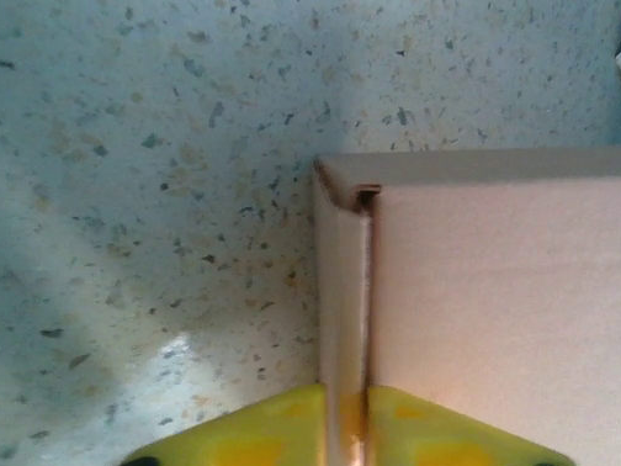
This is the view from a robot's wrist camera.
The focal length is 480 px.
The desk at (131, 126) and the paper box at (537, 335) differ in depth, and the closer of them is the desk.
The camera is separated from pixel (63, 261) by 0.084 meters.
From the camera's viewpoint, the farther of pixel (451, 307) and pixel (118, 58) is pixel (451, 307).
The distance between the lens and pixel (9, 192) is 0.076 meters.
